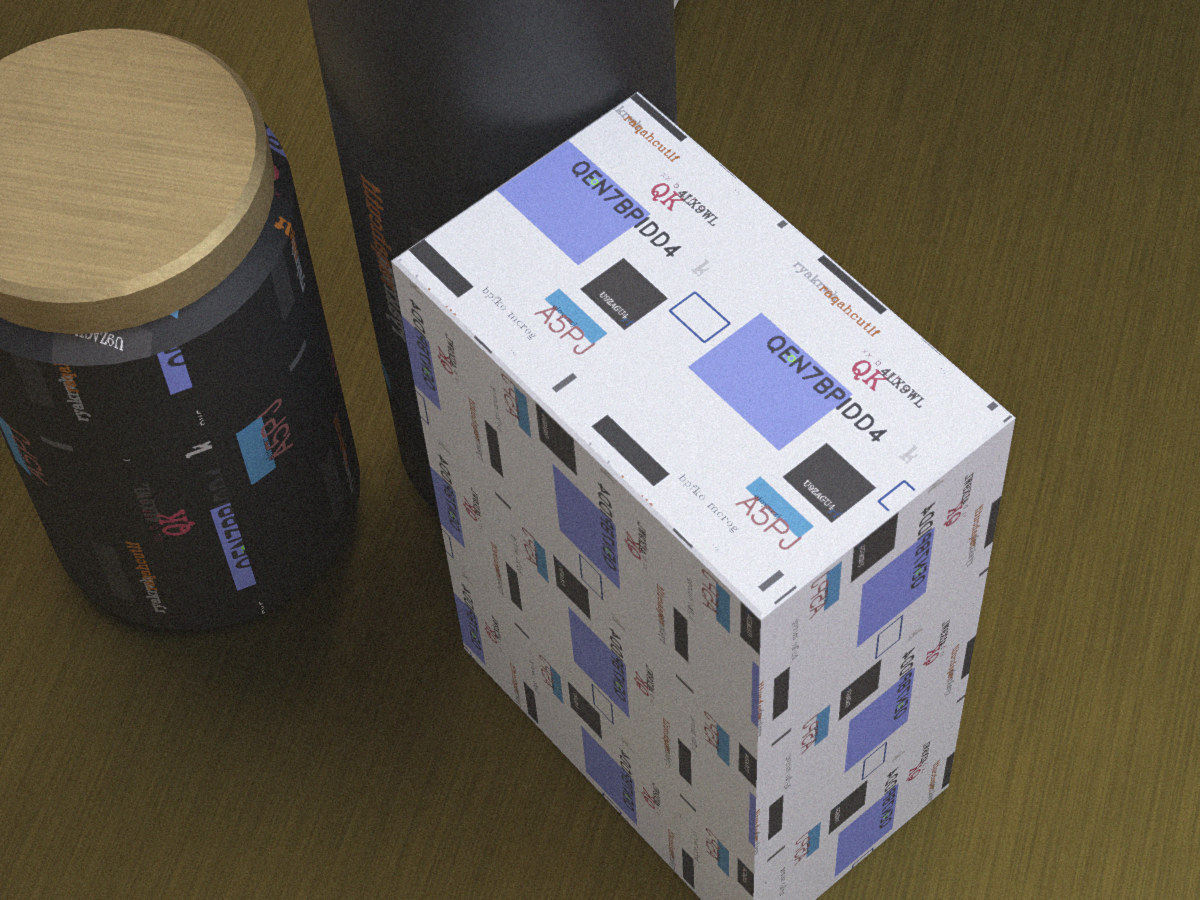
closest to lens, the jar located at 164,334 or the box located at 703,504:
the box
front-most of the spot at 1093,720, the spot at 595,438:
the spot at 595,438
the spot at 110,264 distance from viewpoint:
50.9 centimeters
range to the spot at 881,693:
51.0 centimeters
